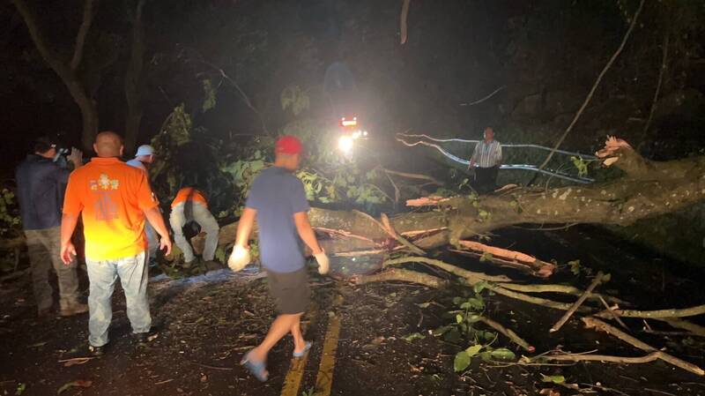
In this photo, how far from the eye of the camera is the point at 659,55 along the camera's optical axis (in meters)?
9.00

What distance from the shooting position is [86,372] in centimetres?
338

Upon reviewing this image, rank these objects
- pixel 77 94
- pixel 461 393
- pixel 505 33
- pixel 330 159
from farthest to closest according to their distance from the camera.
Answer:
1. pixel 505 33
2. pixel 77 94
3. pixel 330 159
4. pixel 461 393

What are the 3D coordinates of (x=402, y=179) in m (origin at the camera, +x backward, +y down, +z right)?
(-10.02, -0.45, 1.22)

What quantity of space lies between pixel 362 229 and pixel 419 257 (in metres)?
0.98

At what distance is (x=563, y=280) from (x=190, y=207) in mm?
4899

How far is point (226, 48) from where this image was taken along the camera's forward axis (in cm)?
1373

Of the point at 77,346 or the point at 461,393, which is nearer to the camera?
the point at 461,393

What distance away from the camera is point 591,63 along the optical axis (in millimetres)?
11539

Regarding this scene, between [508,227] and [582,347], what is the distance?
3.97 meters

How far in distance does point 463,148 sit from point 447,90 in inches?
183

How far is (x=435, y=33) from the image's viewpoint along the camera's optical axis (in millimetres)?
18469

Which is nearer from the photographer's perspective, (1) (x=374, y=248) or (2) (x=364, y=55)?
(1) (x=374, y=248)

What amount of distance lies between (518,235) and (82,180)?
6405 mm

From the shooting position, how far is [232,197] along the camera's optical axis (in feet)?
23.1

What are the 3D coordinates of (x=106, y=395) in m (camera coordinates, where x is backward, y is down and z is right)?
(-3.11, 1.49, -1.87)

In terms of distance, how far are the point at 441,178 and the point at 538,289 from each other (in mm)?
7620

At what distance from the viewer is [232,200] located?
7008 mm

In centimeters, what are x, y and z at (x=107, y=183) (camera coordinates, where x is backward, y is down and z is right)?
(-337, -12, -202)

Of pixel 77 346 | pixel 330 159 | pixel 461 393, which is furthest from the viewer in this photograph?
pixel 330 159

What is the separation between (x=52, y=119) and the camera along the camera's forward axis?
58.9 ft

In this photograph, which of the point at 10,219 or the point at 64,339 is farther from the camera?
the point at 10,219

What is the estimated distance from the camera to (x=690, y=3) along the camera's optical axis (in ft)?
21.6
